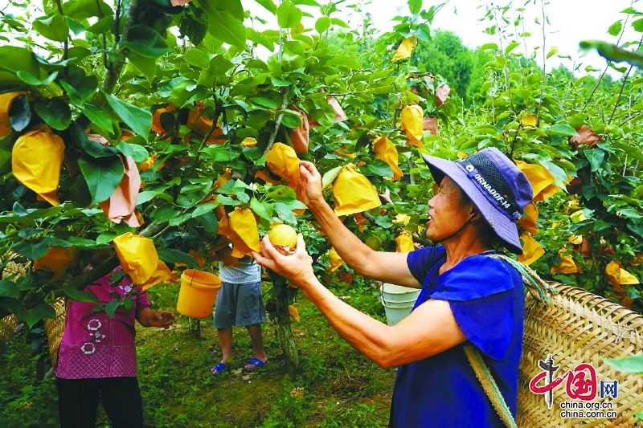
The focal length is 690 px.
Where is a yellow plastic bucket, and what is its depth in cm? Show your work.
Location: (198, 293)
Edges: (190, 317), (203, 271)
Apparent size = √((203 − 190)² + (317 − 271)²) = 48 px
True size ≈ 19.2 cm
Depth = focal length × true size ÷ apparent size = 690 × 19.2 ÷ 48 = 276.0 cm
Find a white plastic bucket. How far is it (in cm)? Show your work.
Location: (397, 301)
Edges: (390, 324), (402, 287)
Apparent size = √((402 − 390)² + (324 − 287)²) = 39 px
True size ≈ 23.1 cm
Depth = focal length × true size ÷ apparent size = 690 × 23.1 ÷ 39 = 408.7 cm
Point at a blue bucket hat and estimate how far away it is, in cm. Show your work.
Location: (489, 189)
Edges: (423, 154), (522, 247)
Apparent size = √((522 − 423)² + (247 − 154)²) = 136 px
True size ≈ 36.2 cm
Depth = focal length × true size ÷ apparent size = 690 × 36.2 ÷ 136 = 183.7 cm
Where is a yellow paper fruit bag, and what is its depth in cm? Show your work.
Location: (38, 161)
Edges: (34, 129), (45, 200)
Apparent size = √((45 − 34)² + (200 − 129)²) = 72 px
True size ≈ 15.0 cm
Depth = focal length × true size ÷ apparent size = 690 × 15.0 ÷ 72 = 143.8 cm
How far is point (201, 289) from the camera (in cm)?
276.0
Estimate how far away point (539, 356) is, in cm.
186.2
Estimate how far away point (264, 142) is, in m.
2.038
